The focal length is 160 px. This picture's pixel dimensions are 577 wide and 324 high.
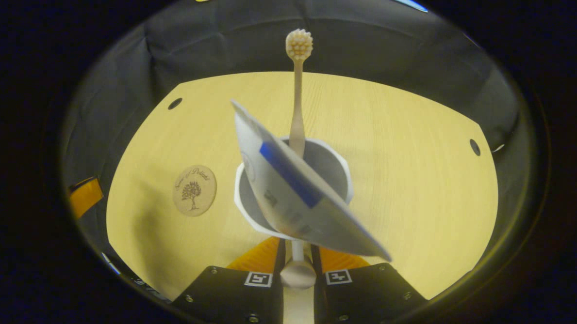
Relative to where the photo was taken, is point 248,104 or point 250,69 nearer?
point 248,104

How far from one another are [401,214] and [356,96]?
10.66 inches

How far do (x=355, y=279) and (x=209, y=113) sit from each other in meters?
0.39

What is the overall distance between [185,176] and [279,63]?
0.47m

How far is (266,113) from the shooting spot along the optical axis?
0.29 m

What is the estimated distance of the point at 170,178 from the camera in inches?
9.44

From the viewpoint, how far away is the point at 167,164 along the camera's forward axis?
263mm

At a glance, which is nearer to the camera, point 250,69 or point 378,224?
point 378,224

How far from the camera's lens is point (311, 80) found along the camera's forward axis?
1.116 ft

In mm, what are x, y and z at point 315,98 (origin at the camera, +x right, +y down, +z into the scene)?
(53, -147, 298)

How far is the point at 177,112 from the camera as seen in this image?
1.156ft

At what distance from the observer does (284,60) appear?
0.43 m

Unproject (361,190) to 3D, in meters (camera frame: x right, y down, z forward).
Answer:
(0.091, 0.039, 0.180)

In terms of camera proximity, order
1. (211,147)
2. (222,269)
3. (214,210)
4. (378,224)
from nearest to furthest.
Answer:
(222,269)
(378,224)
(214,210)
(211,147)

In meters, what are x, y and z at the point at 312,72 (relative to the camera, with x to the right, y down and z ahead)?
(0.073, -0.327, 0.433)

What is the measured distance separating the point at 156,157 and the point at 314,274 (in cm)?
40.0

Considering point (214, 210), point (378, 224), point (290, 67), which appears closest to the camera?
point (378, 224)

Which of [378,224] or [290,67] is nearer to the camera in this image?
[378,224]

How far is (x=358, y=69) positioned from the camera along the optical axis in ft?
1.23

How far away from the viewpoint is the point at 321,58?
38.3 cm

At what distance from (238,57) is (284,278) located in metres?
0.66

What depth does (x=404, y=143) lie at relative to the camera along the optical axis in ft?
0.68

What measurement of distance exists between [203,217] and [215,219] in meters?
0.02
